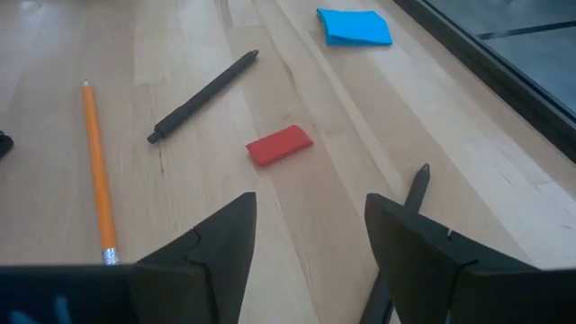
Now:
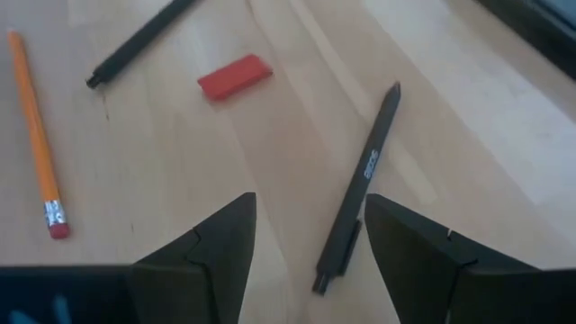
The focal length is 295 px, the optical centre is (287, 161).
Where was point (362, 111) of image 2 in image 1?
[393, 186]
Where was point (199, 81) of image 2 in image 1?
[247, 146]
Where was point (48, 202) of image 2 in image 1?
[107, 250]
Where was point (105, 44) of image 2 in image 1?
[164, 102]
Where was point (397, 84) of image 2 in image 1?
[426, 166]
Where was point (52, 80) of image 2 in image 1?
[115, 132]
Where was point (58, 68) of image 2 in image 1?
[122, 121]
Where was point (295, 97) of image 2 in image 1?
[332, 168]
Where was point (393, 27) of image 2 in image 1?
[421, 109]
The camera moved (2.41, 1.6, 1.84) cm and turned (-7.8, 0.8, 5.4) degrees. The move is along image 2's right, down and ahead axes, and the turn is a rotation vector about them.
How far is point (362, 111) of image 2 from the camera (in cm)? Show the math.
In image 1: (393, 186)
Lens distortion: small
Without the rotation = (393, 186) rotated by (7.8, -0.8, -5.4) degrees = (388, 136)
Disparity in x = 388 - 362 = 26 px
Pixels from centre = 388 - 287 = 101 px
Depth = (focal length * move right - pixels from centre * move ahead) / disparity = (295 * 2.41 - 101 * 1.84) / 26 = (710.95 - 185.84) / 26 = 525.11 / 26 = 20.2 cm
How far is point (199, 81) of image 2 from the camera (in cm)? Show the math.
In image 1: (247, 146)
Lens distortion: small
Without the rotation = (247, 146) rotated by (7.8, -0.8, -5.4) degrees = (239, 109)
Disparity in x = 239 - 199 = 40 px
Pixels from centre = 239 - 287 = -48 px
Depth = (focal length * move right - pixels from centre * move ahead) / disparity = (295 * 2.41 - (-48) * 1.84) / 40 = (710.95 - (-88.32)) / 40 = 799.27 / 40 = 20.0 cm
